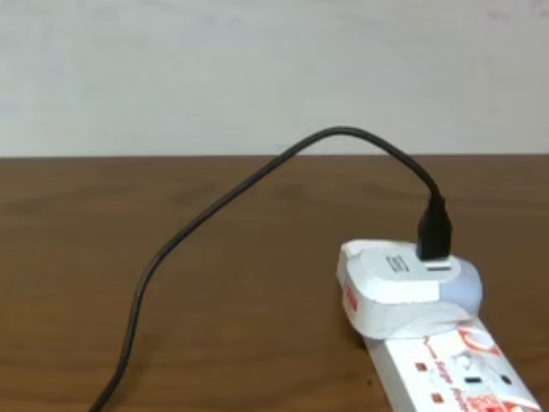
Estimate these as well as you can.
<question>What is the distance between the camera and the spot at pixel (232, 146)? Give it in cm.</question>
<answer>Roughly 62.5 centimetres</answer>
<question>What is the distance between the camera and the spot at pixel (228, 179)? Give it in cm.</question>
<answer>Roughly 58.1 centimetres</answer>
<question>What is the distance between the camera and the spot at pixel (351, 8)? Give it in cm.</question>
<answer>Roughly 58.5 centimetres</answer>
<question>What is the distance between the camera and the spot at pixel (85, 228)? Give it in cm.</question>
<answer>Roughly 48.7 centimetres</answer>
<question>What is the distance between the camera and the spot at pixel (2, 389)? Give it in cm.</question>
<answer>Roughly 32.4 centimetres</answer>
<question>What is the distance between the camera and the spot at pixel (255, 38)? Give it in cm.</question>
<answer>Roughly 58.4 centimetres</answer>
